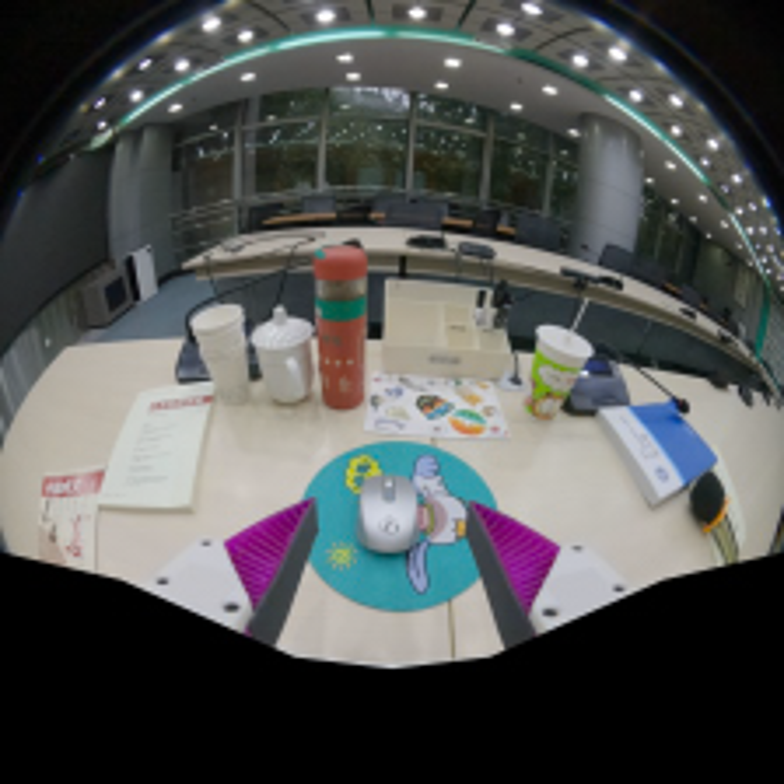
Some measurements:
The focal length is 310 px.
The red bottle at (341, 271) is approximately 62 millimeters in width.
